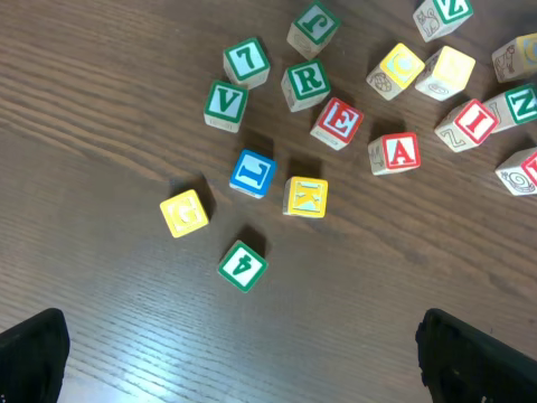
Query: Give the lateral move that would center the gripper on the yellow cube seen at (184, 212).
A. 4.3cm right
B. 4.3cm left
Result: B
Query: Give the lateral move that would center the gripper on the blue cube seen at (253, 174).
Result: 1.1cm right
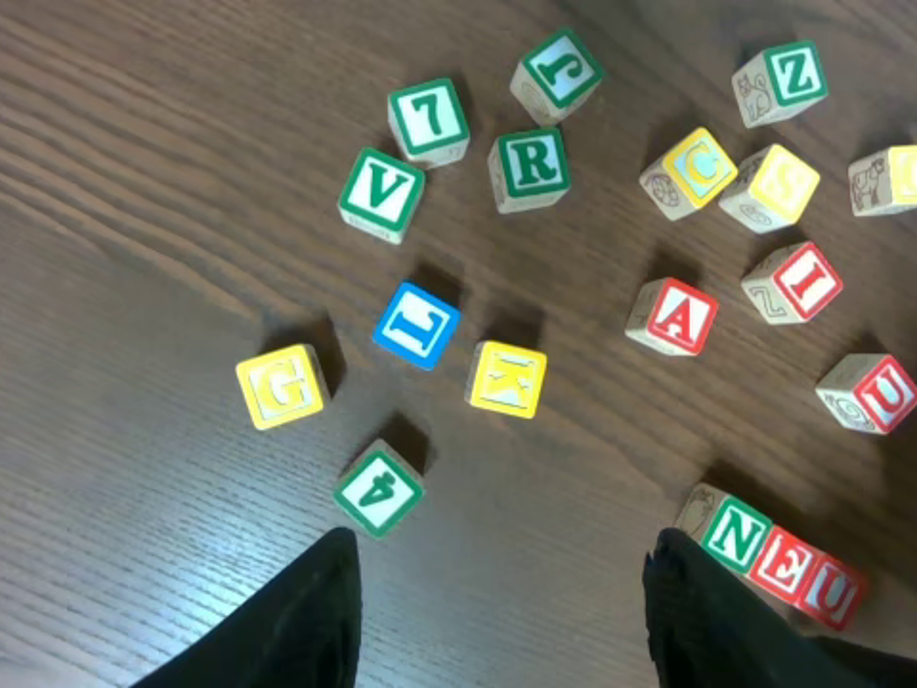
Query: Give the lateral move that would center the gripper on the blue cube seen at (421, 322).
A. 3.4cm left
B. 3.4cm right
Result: A
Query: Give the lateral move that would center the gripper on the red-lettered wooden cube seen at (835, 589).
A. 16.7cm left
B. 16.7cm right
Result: B
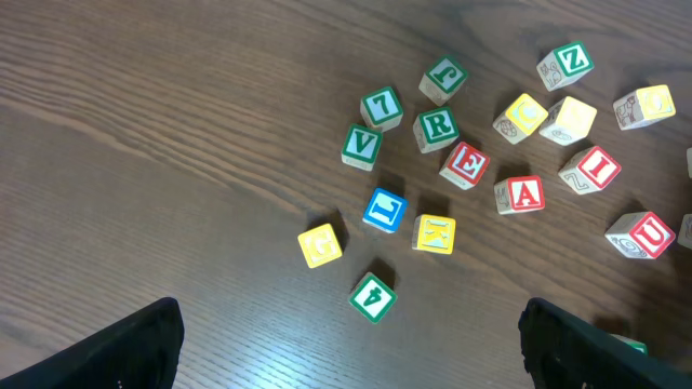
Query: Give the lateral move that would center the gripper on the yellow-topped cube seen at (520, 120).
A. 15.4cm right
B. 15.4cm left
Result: A
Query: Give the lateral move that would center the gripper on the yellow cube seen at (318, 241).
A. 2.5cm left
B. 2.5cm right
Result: A
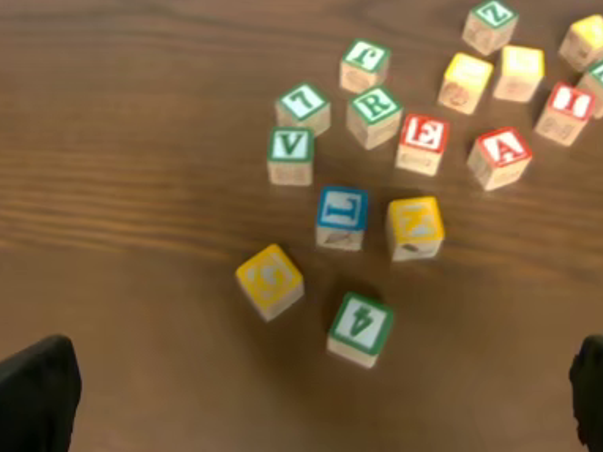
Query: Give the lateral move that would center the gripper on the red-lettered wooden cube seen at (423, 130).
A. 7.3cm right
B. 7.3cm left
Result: A
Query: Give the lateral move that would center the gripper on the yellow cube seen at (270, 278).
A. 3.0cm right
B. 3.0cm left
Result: B
